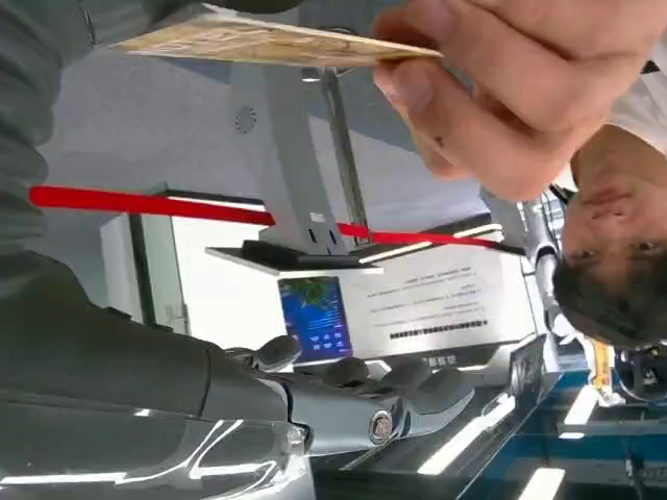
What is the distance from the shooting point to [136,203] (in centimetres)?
109.9

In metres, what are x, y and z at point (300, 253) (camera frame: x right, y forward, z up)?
(-0.093, 1.300, -0.010)

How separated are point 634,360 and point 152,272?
3.217m

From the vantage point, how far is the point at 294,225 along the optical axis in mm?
1324

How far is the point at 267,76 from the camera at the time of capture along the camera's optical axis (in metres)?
1.415

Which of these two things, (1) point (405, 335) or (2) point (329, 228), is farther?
(1) point (405, 335)

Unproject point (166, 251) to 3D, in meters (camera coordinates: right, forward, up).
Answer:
(-1.265, 3.459, -0.012)

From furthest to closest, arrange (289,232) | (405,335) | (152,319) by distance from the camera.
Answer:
(405,335), (152,319), (289,232)

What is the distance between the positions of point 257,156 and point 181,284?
2153 mm

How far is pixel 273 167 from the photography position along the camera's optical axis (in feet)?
4.496

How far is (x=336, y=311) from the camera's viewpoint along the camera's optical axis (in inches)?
321.28

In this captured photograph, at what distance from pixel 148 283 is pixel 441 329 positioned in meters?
5.326

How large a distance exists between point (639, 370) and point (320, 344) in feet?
22.273

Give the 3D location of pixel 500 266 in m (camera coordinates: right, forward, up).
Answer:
(2.807, 7.459, -0.270)

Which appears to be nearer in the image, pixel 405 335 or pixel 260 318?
pixel 260 318

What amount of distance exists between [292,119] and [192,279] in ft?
7.283

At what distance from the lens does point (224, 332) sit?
3474 mm

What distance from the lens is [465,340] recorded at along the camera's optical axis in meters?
7.536

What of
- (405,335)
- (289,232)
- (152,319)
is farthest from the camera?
(405,335)

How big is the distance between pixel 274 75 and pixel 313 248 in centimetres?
57.7

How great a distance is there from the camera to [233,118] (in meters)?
1.475

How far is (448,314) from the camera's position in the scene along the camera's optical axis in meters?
7.650
